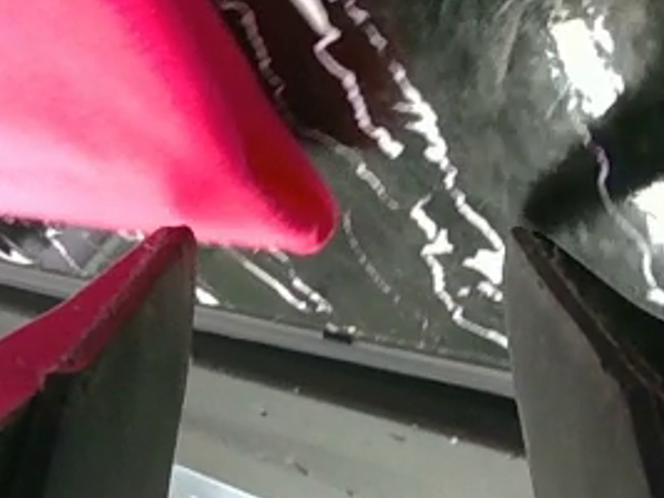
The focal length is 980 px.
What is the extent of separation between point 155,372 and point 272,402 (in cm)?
18.8

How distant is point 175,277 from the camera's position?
0.134m

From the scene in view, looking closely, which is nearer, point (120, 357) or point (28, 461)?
point (28, 461)

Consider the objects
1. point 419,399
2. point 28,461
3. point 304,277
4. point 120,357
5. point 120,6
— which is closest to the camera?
point 28,461

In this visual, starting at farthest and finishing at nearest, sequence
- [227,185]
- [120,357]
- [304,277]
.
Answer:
1. [304,277]
2. [227,185]
3. [120,357]

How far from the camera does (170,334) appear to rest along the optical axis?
13.2cm

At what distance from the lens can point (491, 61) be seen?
0.121 metres

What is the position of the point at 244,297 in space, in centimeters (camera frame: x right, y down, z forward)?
(-2.1, 1.1, 24.4)

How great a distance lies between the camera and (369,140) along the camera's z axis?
0.152 metres

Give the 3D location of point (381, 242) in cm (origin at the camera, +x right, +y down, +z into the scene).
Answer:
(0.9, -0.1, 17.9)

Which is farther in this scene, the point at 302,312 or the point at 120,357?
the point at 302,312

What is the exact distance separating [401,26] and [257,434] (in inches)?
9.78

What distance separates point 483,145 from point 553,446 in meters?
0.043

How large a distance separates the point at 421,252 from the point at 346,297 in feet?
0.125

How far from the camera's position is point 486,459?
0.246 m

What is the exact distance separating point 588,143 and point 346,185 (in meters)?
0.054

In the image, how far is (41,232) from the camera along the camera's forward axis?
0.293 m

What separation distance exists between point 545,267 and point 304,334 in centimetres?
15.7

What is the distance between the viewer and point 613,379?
0.294ft

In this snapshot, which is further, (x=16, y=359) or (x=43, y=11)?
(x=43, y=11)

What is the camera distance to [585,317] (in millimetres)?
105

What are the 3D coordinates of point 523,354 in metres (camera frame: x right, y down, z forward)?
(0.027, 0.014, 0.137)

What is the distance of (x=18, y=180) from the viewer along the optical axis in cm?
18.1
